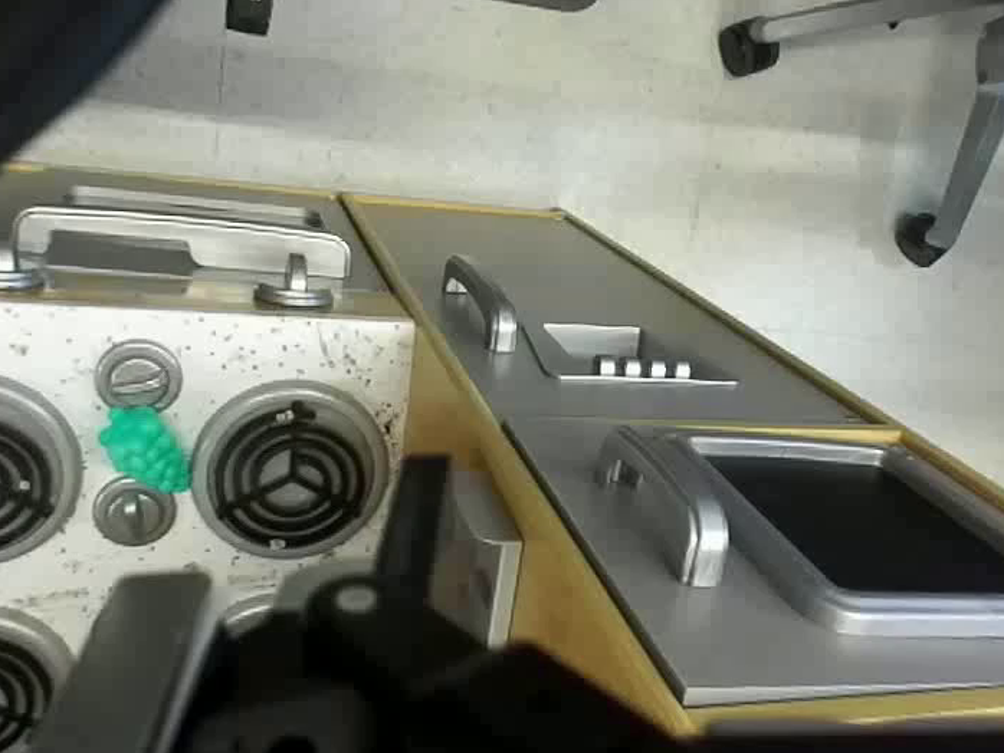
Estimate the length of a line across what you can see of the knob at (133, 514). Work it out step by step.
Physical span ≈ 4.9 cm
Opposite edges: (97, 499), (168, 530)
Apparent span = sqrt((168 - 97)^2 + (530 - 499)^2) = 77 px
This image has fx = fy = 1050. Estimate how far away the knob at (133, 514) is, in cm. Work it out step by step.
Depth = focal length * physical span / apparent span = 1050 * 4.9 / 77 = 66.8 cm
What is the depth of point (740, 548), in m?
0.469
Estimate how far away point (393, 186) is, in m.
1.248
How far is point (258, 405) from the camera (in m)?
0.701
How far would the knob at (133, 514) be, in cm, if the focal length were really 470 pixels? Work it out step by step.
Depth = focal length * physical span / apparent span = 470 * 4.9 / 77 = 29.9 cm
